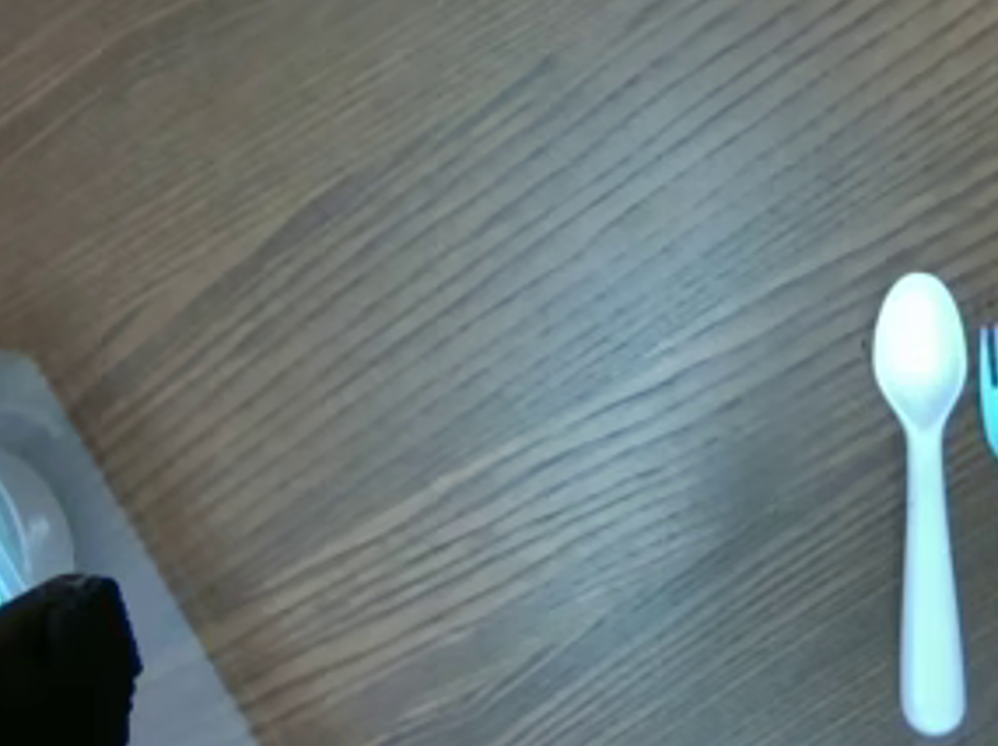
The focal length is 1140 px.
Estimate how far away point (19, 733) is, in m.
0.080
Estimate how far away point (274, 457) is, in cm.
43.7
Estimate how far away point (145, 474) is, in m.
0.442
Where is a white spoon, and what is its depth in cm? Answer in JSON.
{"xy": [922, 334], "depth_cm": 40.4}
